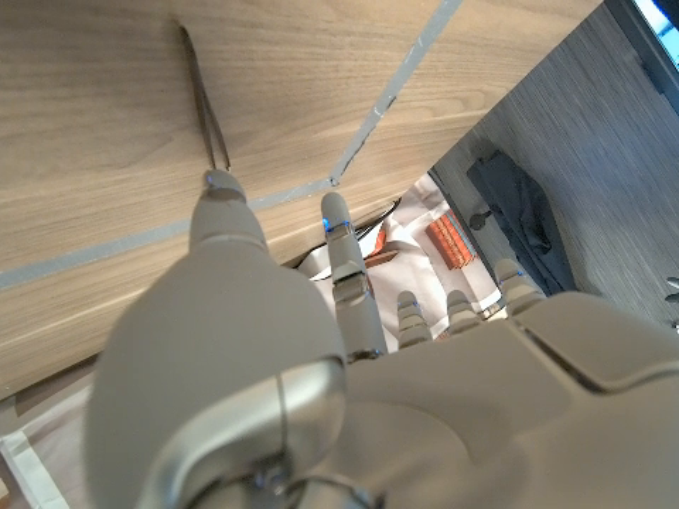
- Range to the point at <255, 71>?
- 14.7 cm.
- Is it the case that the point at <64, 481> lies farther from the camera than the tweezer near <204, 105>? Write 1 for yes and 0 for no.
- 1
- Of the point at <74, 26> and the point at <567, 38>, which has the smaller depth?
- The point at <74, 26>.
